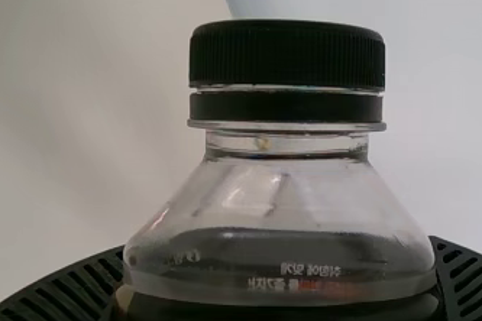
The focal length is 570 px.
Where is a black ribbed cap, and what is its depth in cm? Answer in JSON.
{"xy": [278, 52], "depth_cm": 9.5}
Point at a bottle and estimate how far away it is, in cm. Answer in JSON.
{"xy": [278, 311], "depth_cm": 8.9}
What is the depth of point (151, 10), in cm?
49.6
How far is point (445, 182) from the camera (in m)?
0.769
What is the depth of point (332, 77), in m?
0.098
